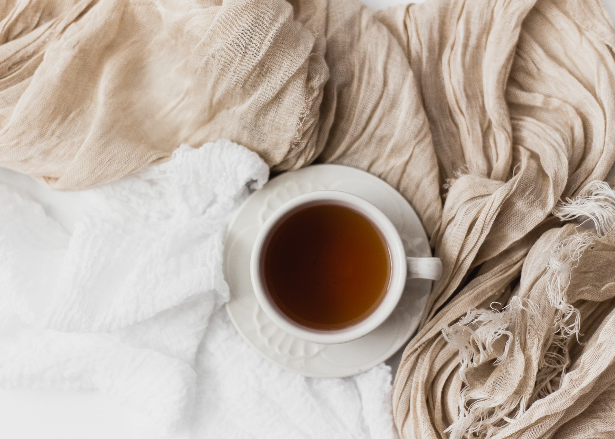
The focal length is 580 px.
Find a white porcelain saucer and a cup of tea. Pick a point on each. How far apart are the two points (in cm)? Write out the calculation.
White porcelain saucer: at (294, 345), depth ~ 39.2 cm
Cup of tea: at (331, 266), depth ~ 39.3 cm
Gap across the image ~ 5.9 cm
Depth gap = 39.3 - 39.2 = 0.1 cm
Distance = sqrt(gap across the image**2 + depth gap**2) = sqrt(5.9**2 + 0.1**2) = 5.9 cm
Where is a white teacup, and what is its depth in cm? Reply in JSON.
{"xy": [394, 279], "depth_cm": 36.0}
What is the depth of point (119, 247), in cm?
39.3
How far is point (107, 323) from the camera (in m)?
0.379
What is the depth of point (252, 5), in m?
0.356
